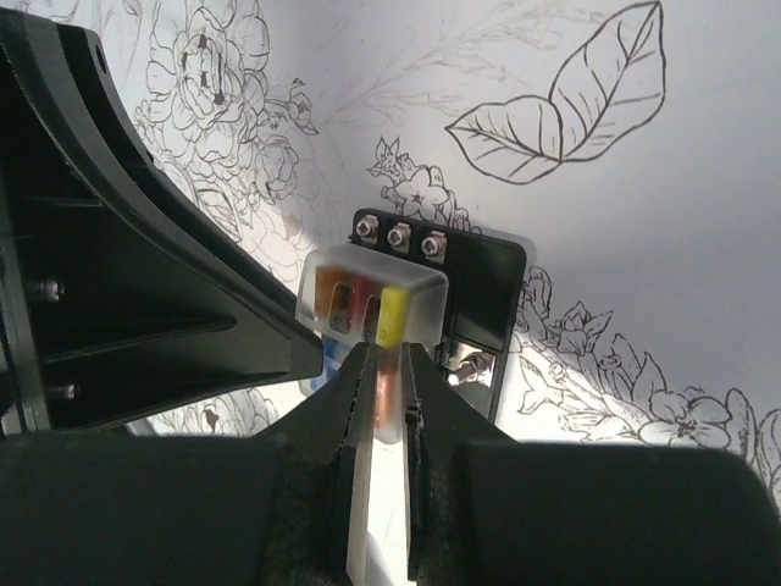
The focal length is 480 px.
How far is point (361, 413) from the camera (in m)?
0.096
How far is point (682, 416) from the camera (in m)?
0.132
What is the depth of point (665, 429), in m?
0.135
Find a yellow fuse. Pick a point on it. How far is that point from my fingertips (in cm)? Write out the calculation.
Where the fingertips would meet: pixel (376, 354), depth ≈ 14.9 cm
Yellow fuse: pixel (394, 298), depth ≈ 14.9 cm
Ahead = object depth - fingertip depth = 14.9 - 14.9 = 0.0 cm
Right of the fingertips ≈ 0.6 cm
Down from the fingertips ≈ -1.7 cm
Straight-line distance = sqrt(ahead^2 + right^2 + down^2) = sqrt(0.0^2 + 0.6^2 + (-1.7)^2) = 1.8 cm
